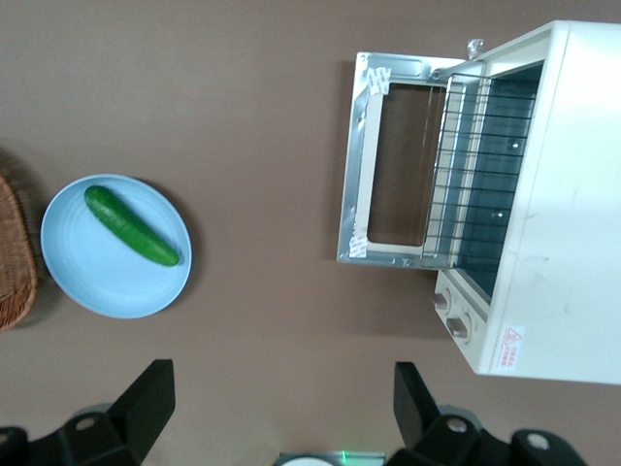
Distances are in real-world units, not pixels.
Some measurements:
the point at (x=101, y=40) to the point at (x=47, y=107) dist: 12.7 centimeters
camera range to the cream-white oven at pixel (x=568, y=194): 35.3 centimeters
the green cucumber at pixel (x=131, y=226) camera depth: 54.2 centimeters
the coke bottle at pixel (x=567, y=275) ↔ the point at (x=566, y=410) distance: not in frame
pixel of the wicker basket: (x=15, y=262)
